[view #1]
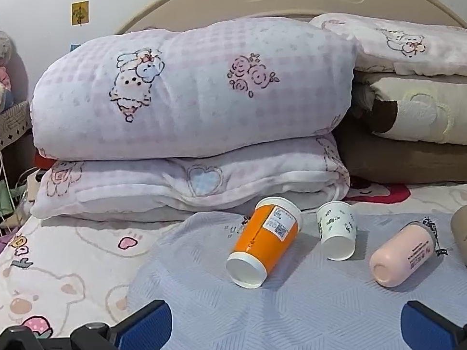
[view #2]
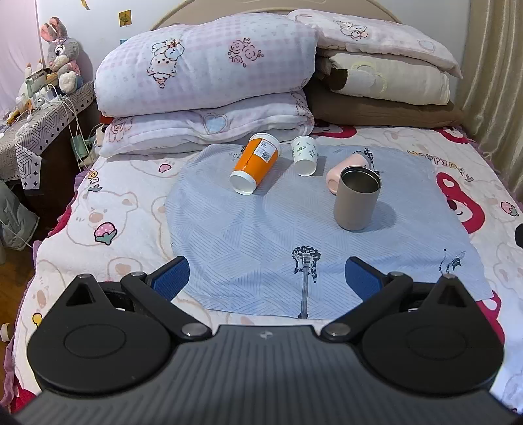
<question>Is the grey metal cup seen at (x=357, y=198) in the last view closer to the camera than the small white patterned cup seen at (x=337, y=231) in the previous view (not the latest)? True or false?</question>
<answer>true</answer>
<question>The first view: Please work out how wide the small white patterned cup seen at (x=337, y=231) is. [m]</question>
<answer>approximately 0.059 m</answer>
